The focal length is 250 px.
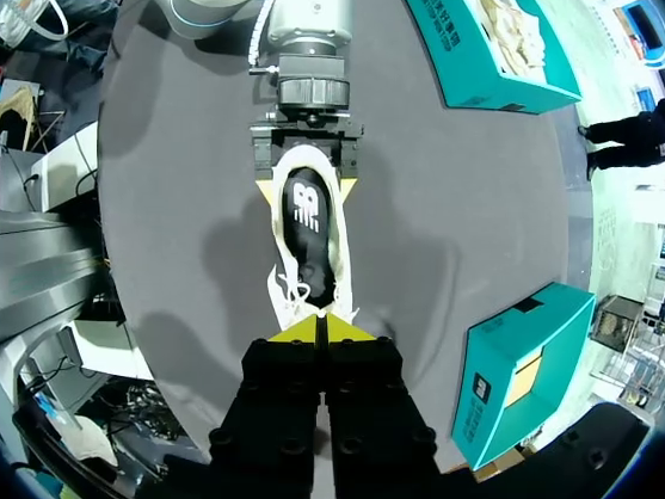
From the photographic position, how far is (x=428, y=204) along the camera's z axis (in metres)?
0.366

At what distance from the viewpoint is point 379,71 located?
32.1cm

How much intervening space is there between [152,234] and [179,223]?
0.056m

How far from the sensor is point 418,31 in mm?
313

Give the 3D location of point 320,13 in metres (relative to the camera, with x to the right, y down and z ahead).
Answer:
(-0.009, -0.233, 0.170)

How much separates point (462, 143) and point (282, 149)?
0.965ft

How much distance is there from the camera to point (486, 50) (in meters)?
0.205

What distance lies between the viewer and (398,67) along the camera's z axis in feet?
1.060

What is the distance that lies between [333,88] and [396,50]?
25.8 centimetres

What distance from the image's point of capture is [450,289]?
396 millimetres

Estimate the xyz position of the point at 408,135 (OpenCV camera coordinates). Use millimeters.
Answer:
(118, -171, 345)

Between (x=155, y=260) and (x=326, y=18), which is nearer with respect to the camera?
(x=326, y=18)

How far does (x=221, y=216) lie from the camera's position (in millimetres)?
331

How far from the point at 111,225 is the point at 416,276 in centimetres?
51.4

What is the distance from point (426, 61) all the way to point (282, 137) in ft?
0.949

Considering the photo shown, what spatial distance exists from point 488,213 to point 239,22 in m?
0.550

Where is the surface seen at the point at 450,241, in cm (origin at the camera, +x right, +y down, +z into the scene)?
(19.3, -0.9, 38.2)

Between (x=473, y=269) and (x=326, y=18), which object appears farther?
(x=473, y=269)

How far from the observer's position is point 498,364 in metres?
0.321

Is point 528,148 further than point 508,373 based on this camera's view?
Yes

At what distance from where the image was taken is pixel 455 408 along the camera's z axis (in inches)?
18.00

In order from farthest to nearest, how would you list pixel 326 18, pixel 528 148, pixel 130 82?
1. pixel 528 148
2. pixel 130 82
3. pixel 326 18

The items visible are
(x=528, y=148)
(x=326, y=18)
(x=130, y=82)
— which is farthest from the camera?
(x=528, y=148)
